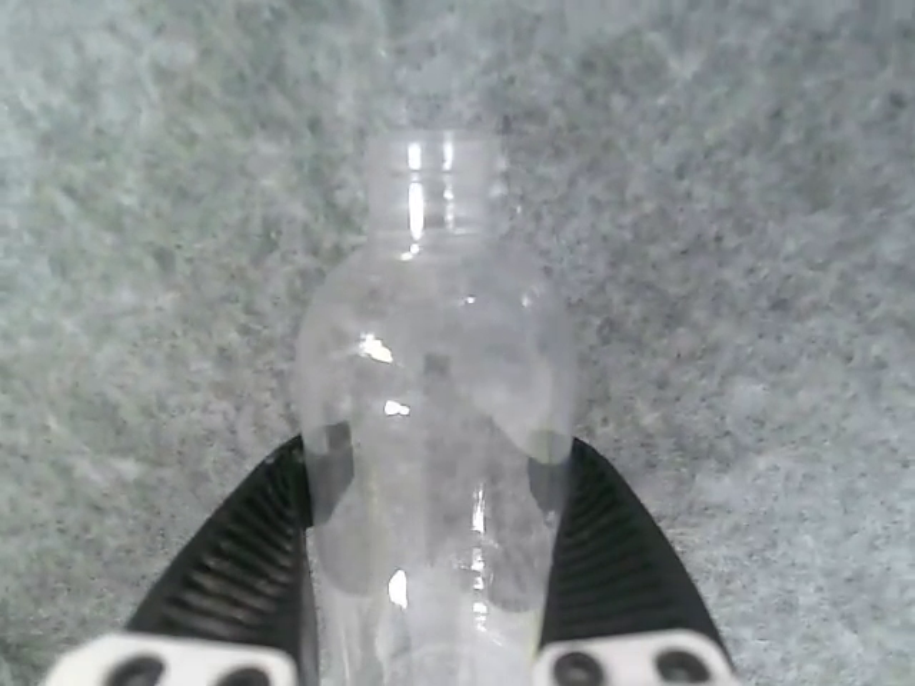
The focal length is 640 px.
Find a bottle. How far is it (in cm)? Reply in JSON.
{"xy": [436, 353], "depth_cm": 12.2}
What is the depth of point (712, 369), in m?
0.136
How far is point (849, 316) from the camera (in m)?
0.132
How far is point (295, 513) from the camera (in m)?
0.104
